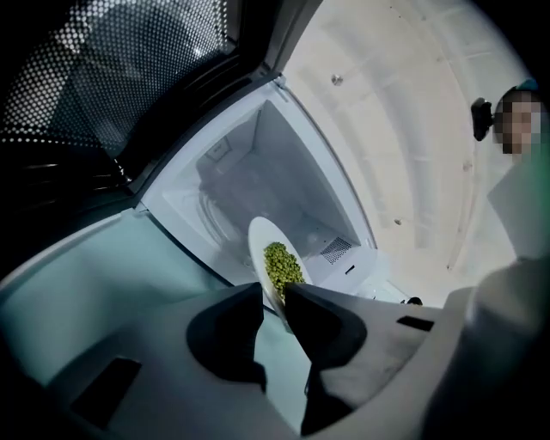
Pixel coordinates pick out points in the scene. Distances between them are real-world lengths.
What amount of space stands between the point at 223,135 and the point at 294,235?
0.334 metres

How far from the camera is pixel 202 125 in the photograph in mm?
112

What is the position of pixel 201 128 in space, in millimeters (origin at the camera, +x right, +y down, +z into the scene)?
(-80, -102, 116)

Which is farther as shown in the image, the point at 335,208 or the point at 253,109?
the point at 335,208

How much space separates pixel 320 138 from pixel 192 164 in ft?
0.572

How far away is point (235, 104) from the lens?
0.380 ft

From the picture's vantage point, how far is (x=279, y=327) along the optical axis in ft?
0.714

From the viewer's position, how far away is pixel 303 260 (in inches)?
11.76

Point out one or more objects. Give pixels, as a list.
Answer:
- plate (262, 237)

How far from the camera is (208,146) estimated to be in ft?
0.455

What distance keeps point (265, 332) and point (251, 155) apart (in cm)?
44.2

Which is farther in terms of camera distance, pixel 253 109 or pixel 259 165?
pixel 259 165

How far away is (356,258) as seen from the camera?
8.93 inches

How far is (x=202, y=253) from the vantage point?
0.544ft

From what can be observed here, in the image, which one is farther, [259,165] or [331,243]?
[259,165]

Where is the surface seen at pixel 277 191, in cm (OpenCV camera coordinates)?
(1.1, -9.7, 43.2)

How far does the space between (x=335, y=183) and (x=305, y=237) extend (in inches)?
8.43

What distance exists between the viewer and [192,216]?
17.3cm
